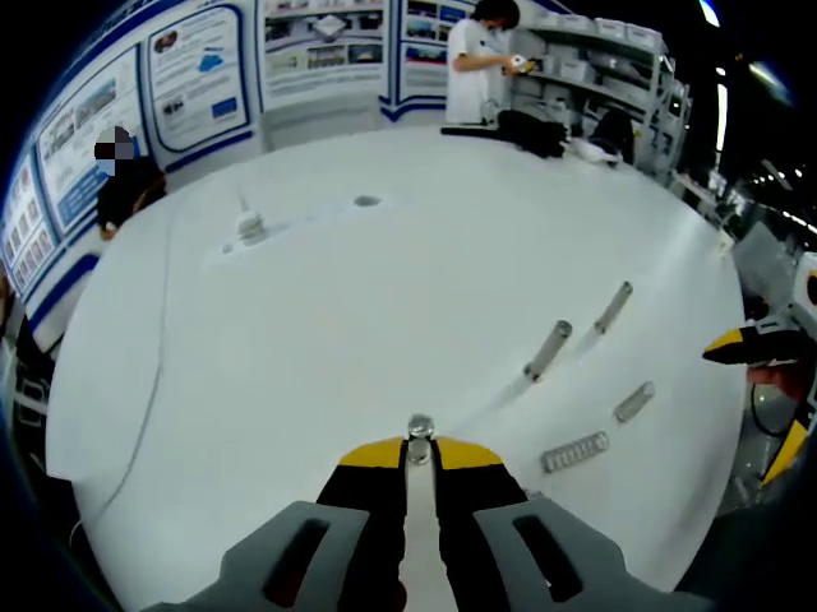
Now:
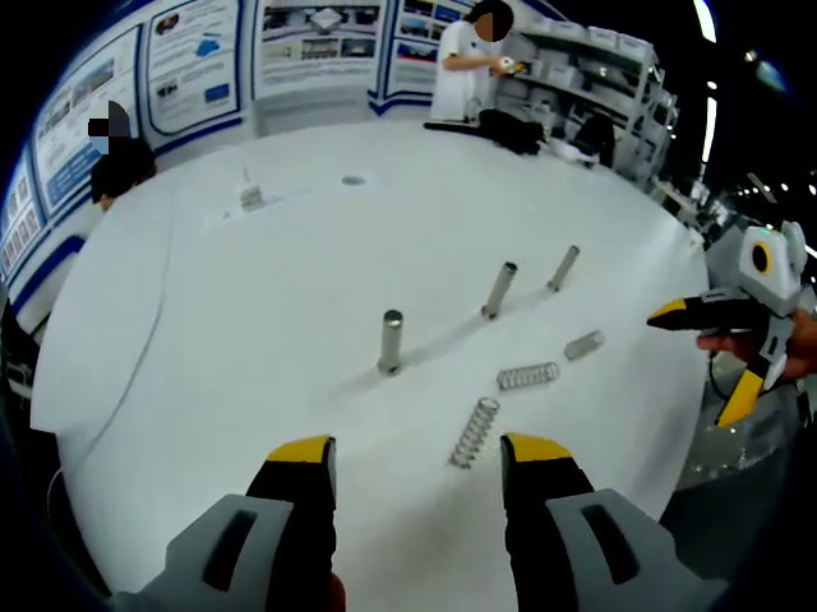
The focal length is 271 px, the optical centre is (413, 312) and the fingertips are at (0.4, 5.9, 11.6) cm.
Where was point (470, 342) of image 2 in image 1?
[510, 411]
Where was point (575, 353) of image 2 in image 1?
[626, 414]
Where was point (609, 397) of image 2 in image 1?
[657, 457]
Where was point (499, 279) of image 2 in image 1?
[549, 341]
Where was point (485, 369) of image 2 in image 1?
[527, 448]
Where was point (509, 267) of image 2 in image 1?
[562, 328]
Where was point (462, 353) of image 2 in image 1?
[502, 430]
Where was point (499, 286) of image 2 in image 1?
[548, 348]
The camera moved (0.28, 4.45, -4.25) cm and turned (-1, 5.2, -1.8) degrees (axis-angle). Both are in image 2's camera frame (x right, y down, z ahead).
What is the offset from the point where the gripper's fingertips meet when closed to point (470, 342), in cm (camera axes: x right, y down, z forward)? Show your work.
Same point in image 1: (510, 411)
Lens distortion: too large to triangulate
Depth by eye: about 21.8 cm
Right of the camera = (x - centre x) * depth / focal length = (470 - 413) * 21.8 / 271 = 4.6 cm
Down from the camera = (y - centre y) * depth / focal length = (342 - 312) * 21.8 / 271 = 2.4 cm
Offset = (right, down, depth) - fingertips = (4.6, 2.4, 21.8) - (0.4, 5.9, 11.6) = (4.2, -3.5, 10.2) cm
Between the fingers? no
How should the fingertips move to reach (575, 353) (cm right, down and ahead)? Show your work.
Same point in image 1: (626, 414)
Lens distortion: too large to triangulate
Depth by eye: about 21.4 cm
Right of the camera: about 14.8 cm
Down from the camera: about 3.8 cm
Offset = (right, down, depth) - fingertips = (14.8, 3.8, 21.4) - (0.4, 5.9, 11.6) = (14.4, -2.1, 9.8) cm
Between the fingers? no
